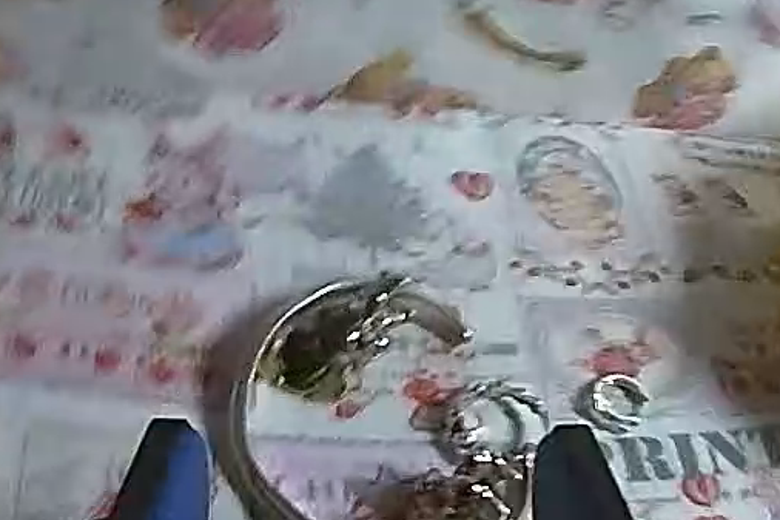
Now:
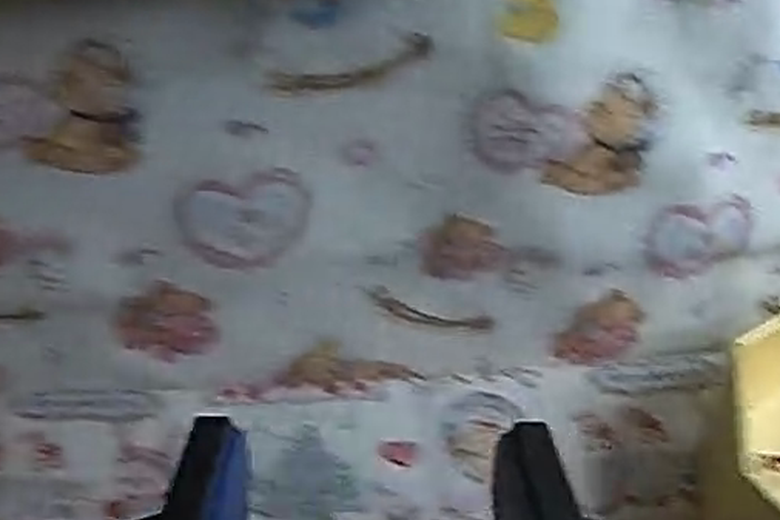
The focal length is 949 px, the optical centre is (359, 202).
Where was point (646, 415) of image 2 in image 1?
[730, 189]
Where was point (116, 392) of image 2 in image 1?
[153, 89]
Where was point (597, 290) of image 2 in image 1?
[695, 43]
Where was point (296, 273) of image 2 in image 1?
out of view
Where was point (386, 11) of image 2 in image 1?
out of view
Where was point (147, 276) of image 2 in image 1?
out of view
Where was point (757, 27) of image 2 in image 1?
out of view
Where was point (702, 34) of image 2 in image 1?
out of view
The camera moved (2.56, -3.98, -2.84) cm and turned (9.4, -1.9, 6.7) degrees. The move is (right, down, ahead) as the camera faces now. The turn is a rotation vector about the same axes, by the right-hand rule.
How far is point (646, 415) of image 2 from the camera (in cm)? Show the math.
Match in image 1: (730, 189)
Lens distortion: too large to triangulate
Depth by eye ~ 27.3 cm
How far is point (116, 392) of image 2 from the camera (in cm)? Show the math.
Match in image 1: (153, 89)
Lens distortion: too large to triangulate
Depth by eye ~ 27.1 cm
